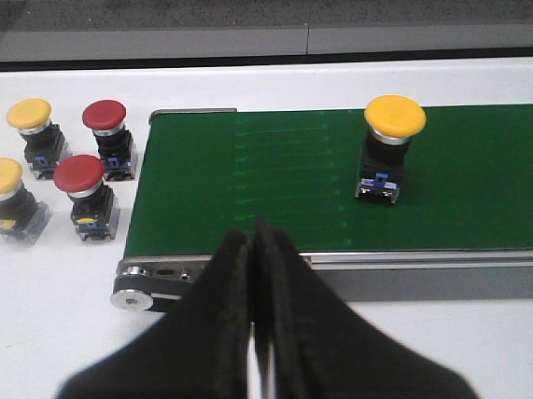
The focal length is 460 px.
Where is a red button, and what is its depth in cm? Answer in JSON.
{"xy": [104, 115], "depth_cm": 40.9}
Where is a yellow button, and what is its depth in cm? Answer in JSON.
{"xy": [396, 116], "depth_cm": 30.7}
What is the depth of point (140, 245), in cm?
32.0
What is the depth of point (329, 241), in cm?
31.9
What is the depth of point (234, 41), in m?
0.564
